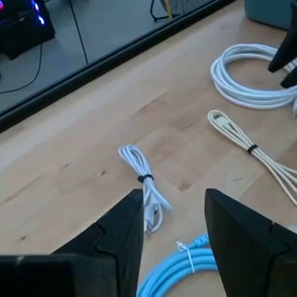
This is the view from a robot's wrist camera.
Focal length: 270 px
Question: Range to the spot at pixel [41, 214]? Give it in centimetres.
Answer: 29.9 cm or so.

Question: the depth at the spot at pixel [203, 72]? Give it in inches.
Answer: The depth is 17.1 in.

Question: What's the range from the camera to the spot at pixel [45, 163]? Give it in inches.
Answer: The spot at pixel [45, 163] sits about 13.6 in away.

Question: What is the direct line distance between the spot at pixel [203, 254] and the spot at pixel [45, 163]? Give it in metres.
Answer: It comes to 0.226 m.

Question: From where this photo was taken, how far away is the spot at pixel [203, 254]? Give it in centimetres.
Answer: Estimated at 23.8 cm.

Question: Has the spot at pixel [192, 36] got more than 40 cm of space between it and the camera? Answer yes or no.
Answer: Yes.

